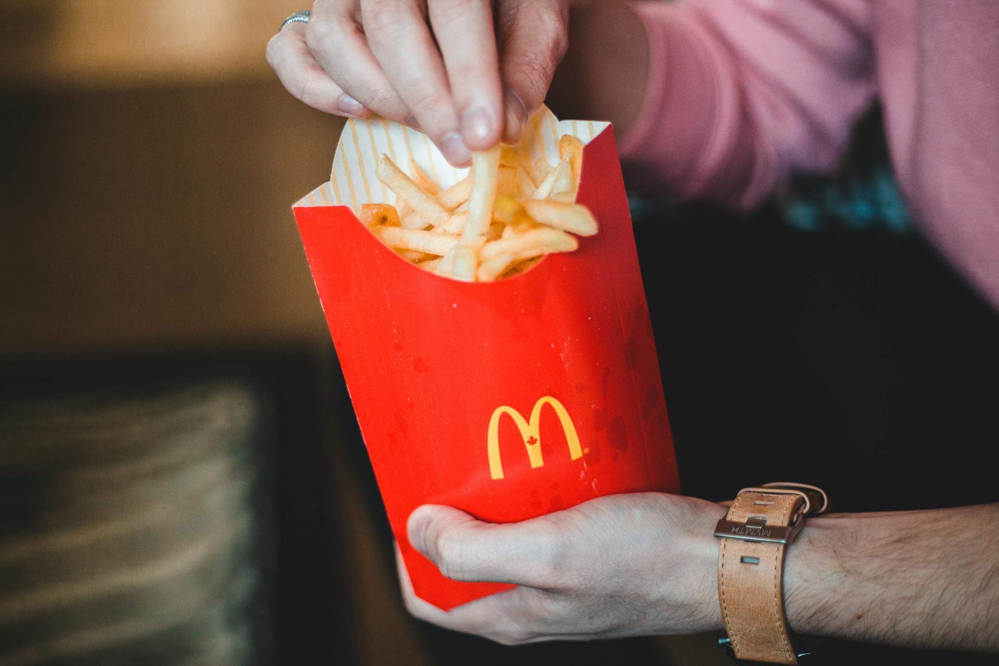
The red fry carton near 489,353 is at a depth of 0.272 metres.
In reality, the single french fry near 529,245 is 0.007 metres wide.
The camera sees the single french fry near 529,245 at a depth of 0.252 metres.
The width of the red fry carton near 489,353 is 0.106 metres.
